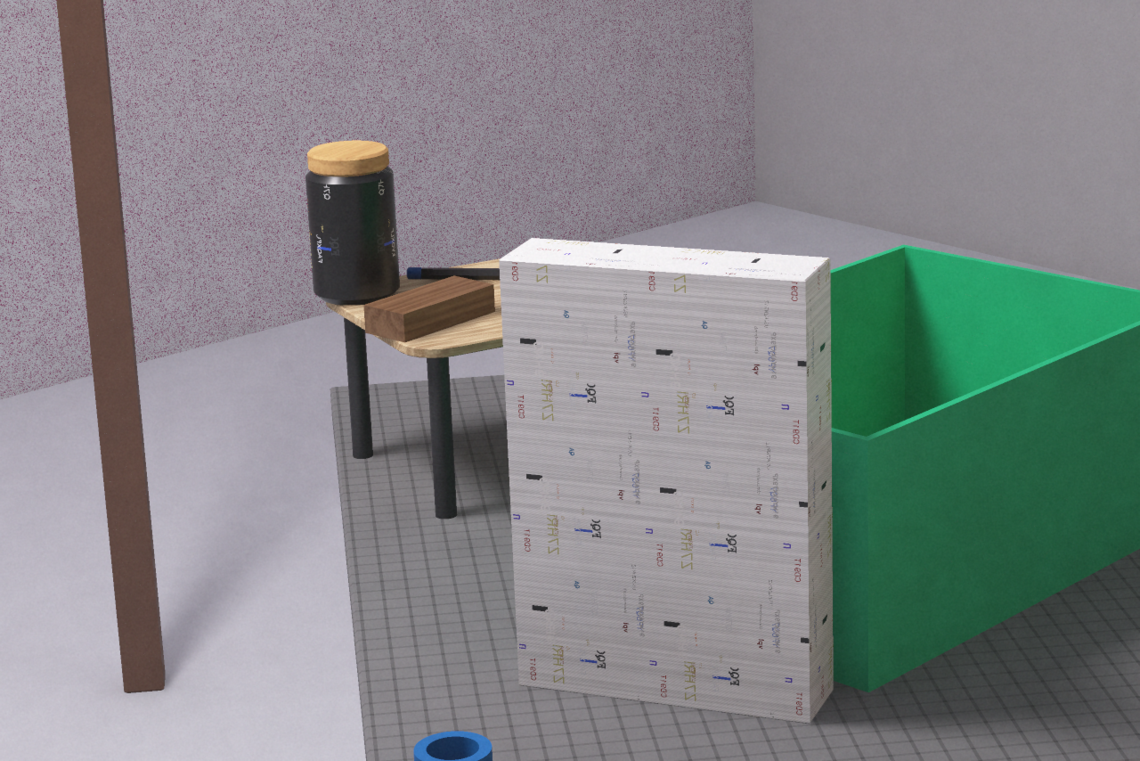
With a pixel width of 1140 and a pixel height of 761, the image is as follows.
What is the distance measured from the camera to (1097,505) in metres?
1.839

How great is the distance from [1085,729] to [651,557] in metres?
0.286

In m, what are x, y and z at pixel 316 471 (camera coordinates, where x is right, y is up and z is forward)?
(-0.413, -0.149, 4.297)

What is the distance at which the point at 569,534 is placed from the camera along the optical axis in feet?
5.448

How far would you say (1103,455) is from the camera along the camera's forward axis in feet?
6.010

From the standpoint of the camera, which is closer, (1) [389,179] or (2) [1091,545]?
(2) [1091,545]

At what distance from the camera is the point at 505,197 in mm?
5401

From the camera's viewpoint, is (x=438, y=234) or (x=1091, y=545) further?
(x=438, y=234)

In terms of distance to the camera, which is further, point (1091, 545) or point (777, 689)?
point (1091, 545)

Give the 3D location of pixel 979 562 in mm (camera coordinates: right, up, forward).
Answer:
(271, -120, 1744)

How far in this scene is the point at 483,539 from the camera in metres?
1.958

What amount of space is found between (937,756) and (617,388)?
0.295 meters

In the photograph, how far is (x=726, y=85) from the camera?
5747 mm

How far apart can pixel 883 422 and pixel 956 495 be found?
0.367 metres

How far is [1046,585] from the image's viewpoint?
5.938ft

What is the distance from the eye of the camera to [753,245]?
552.8 cm

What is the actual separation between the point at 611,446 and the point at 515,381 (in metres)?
0.073

